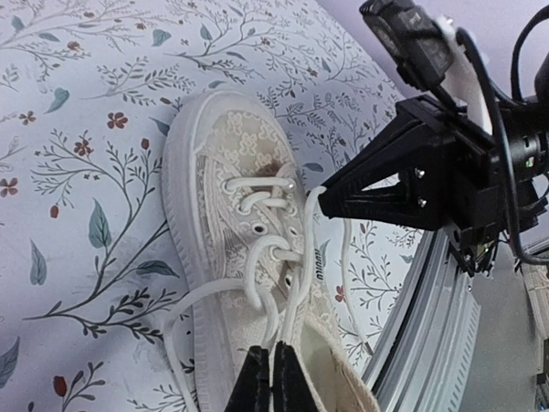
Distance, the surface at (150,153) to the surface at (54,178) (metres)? 0.071 metres.
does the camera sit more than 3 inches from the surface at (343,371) Yep.
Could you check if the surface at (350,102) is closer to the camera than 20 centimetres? Nope.
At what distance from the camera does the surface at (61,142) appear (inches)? 6.8 inches.
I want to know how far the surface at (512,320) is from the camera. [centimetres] 46.7 centimetres.
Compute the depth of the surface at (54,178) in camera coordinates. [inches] 6.4 inches.
